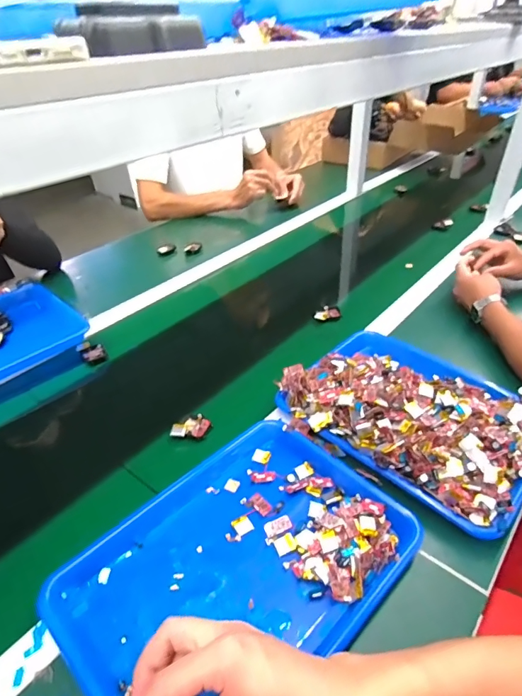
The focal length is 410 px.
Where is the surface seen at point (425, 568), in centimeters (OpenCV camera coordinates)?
(17.8, 23.8, 41.4)

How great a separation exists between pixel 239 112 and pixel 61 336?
1.740ft

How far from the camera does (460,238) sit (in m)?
1.089

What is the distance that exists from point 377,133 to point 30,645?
165.9 centimetres

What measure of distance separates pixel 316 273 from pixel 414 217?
0.419m

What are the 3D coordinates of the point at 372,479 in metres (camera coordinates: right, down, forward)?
(0.139, 0.164, 0.492)

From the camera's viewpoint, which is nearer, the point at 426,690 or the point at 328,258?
the point at 426,690

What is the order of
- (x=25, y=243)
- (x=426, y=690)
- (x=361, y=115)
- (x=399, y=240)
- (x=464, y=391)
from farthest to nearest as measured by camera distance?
1. (x=399, y=240)
2. (x=361, y=115)
3. (x=25, y=243)
4. (x=464, y=391)
5. (x=426, y=690)

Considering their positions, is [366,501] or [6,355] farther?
[6,355]

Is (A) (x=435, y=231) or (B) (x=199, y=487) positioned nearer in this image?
(B) (x=199, y=487)

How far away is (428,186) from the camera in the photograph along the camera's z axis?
1.458 metres

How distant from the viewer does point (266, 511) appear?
0.464 metres

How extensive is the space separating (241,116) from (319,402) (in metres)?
0.329

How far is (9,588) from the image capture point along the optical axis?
1.382 feet

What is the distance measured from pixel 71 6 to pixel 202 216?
919 millimetres

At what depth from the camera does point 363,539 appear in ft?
1.387

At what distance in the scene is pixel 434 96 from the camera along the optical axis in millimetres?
2400

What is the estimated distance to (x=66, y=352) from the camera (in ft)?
2.369

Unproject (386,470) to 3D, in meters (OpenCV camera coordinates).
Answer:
(0.152, 0.148, 0.477)

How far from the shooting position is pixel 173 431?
1.857 ft

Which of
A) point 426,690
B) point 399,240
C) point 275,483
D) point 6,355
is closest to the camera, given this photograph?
point 426,690

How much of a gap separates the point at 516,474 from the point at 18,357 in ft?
2.499

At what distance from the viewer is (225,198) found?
3.891 feet
